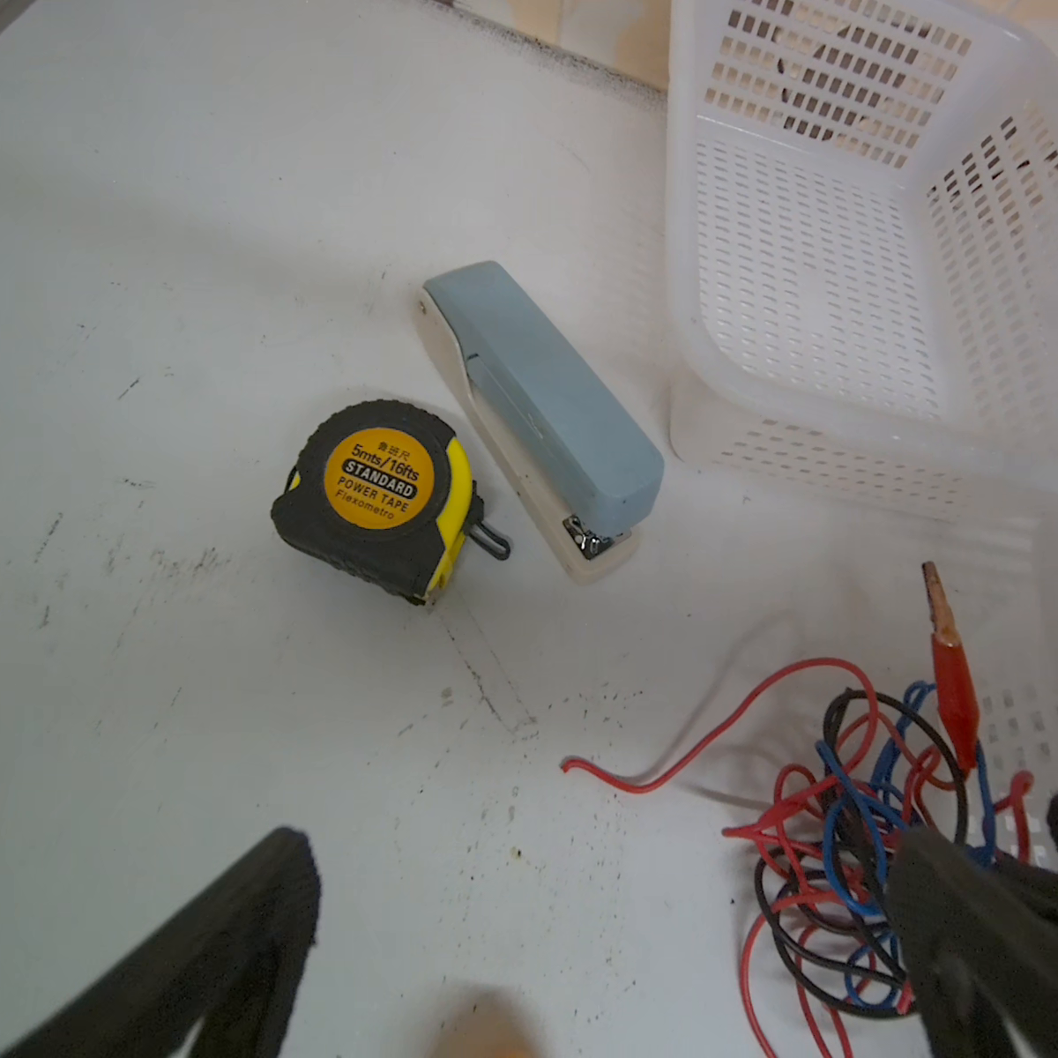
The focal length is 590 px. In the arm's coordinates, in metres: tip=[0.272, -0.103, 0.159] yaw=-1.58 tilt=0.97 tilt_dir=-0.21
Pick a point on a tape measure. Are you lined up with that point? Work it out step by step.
Tape measure: pixel (375, 494)
Where the gripper would land if lowered straight down: (486, 861)
Offset right in the image ~ -0.058 m
Offset up in the image ~ 0.119 m
Image right, in the arm's axes = (cos(yaw), sin(yaw)) = (cos(-1.58), sin(-1.58)) = (-0.009, -1.000)
Image up, in the arm's axes = (-sin(yaw), cos(yaw)) = (1.000, -0.009)
Move = offset right * image right + offset up * image up = -0.058 * (-0.009, -1.000) + 0.119 * (1.000, -0.009) = (0.120, 0.057) m
New position = tip + move = (0.272, -0.103) + (0.120, 0.057) = (0.392, -0.046) m
Length of the move = sqrt(0.120**2 + 0.057**2) = 0.133 m
Lined up (within 0.02 m)? 0.133 >= 0.02, so no
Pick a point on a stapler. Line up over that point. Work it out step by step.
Stapler: pixel (548, 412)
Where the gripper would land if lowered straight down: (486, 861)
Offset right in the image ~ 0.004 m
Offset up in the image ~ 0.148 m
Image right, in the arm's axes = (cos(yaw), sin(yaw)) = (cos(-1.58), sin(-1.58)) = (-0.009, -1.000)
Image up, in the arm's axes = (-sin(yaw), cos(yaw)) = (1.000, -0.009)
Move = offset right * image right + offset up * image up = 0.004 * (-0.009, -1.000) + 0.148 * (1.000, -0.009) = (0.148, -0.005) m
New position = tip + move = (0.272, -0.103) + (0.148, -0.005) = (0.420, -0.108) m
Length of the move = sqrt(0.148**2 + (-0.005)**2) = 0.148 m
Lined up already (within 0.02 m)? 0.148 >= 0.02, so no
